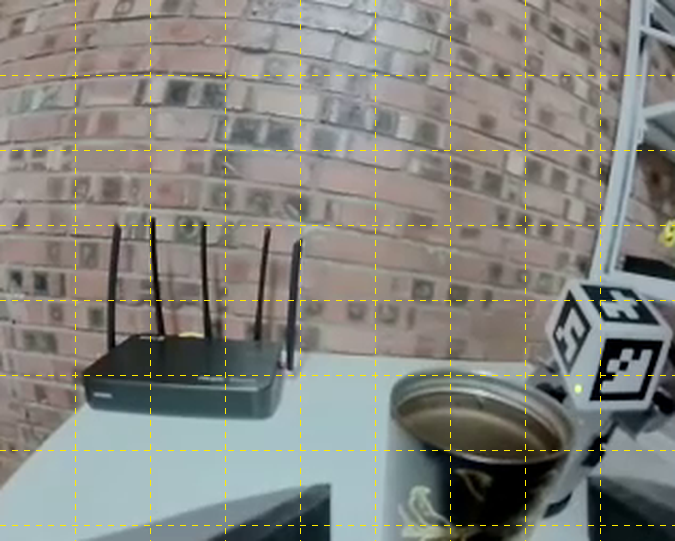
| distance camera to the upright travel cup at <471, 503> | 9 cm |
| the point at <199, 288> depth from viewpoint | 62 cm |
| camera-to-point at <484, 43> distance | 58 cm |
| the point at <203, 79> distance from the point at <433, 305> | 62 cm |
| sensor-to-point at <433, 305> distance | 64 cm |
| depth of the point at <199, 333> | 63 cm |
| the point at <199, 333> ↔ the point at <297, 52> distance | 55 cm |
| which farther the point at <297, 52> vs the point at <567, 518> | the point at <297, 52> |
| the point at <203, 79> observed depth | 59 cm |
